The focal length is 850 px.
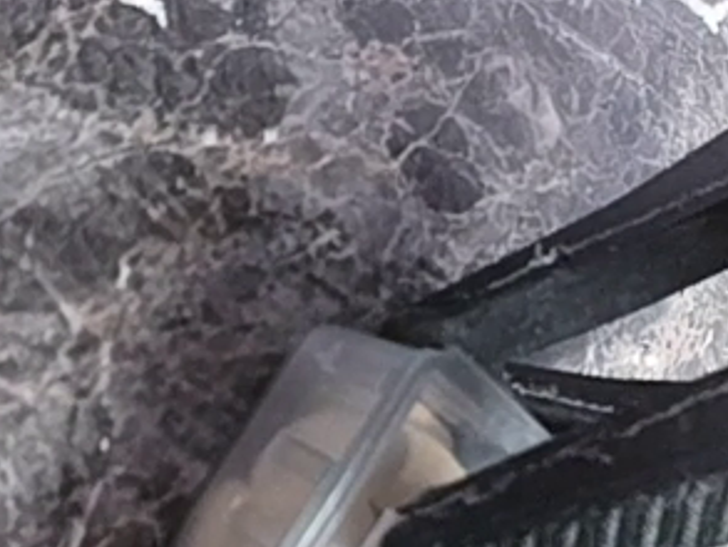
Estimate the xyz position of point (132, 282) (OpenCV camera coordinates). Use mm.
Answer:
(-24, 1, 87)

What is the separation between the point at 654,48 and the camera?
0.169 m

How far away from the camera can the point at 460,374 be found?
0.093 metres

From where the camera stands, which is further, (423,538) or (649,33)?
(649,33)

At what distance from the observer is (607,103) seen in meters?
0.153

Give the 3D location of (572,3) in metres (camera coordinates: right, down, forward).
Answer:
(0.038, -0.049, 0.148)

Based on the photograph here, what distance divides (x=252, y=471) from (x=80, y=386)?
0.020 meters

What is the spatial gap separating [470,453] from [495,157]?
0.053 m

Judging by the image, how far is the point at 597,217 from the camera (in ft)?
0.320

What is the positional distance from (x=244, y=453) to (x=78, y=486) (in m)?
0.018

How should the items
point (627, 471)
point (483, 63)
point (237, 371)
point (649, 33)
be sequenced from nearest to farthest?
point (627, 471) < point (237, 371) < point (483, 63) < point (649, 33)

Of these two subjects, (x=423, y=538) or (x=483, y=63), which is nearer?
(x=423, y=538)

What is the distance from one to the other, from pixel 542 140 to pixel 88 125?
0.079 metres

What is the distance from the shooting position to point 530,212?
13.4 cm

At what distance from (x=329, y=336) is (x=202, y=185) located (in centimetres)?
2.2

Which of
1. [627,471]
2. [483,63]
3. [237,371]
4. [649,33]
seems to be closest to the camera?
[627,471]

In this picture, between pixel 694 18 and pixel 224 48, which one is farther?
pixel 694 18

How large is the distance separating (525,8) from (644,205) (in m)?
0.056

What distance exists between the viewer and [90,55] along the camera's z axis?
8.4cm

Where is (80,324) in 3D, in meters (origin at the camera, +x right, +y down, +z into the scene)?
(-0.028, 0.005, 0.083)

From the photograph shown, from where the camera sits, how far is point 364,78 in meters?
0.111

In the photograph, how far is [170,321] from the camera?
0.090m

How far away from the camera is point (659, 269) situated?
0.310 ft
